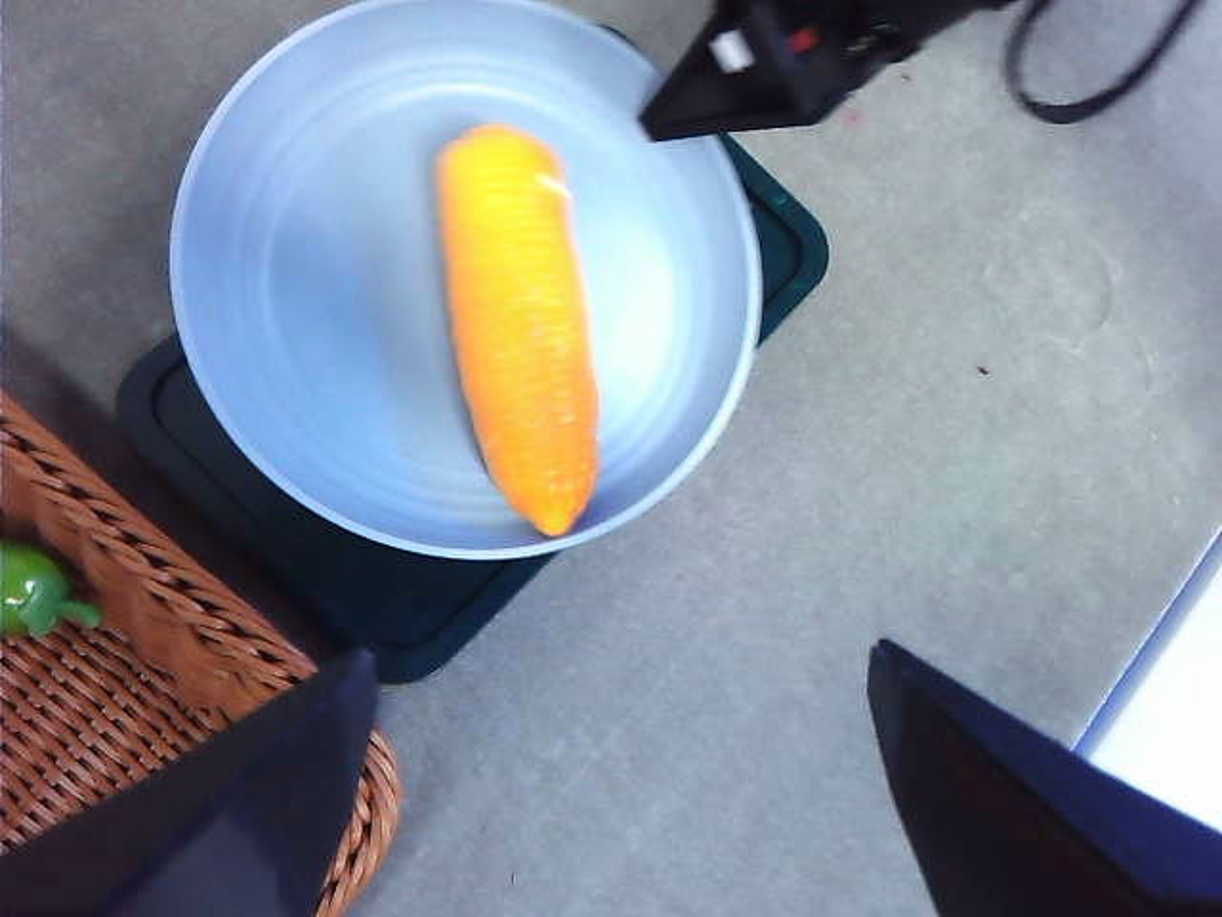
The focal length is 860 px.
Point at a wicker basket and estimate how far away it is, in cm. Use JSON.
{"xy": [96, 709], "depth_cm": 29.9}
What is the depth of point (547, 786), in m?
0.327
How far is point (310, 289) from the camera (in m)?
0.327
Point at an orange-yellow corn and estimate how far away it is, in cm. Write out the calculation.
Location: (518, 321)
Edge pixels: (492, 124), (548, 535)
Apparent size = √((548 − 492)² + (535 − 124)²) = 415 px
Real size ≈ 14.5 cm
Depth = focal length × real size / apparent size = 860 × 14.5 / 415 = 30.0 cm
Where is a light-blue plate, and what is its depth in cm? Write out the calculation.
Location: (289, 268)
Edge pixels: (170, 279), (760, 279)
Apparent size = 760 − 170 = 590 px
Real size ≈ 20.5 cm
Depth = focal length × real size / apparent size = 860 × 20.5 / 590 = 29.9 cm
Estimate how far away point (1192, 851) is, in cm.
7.1
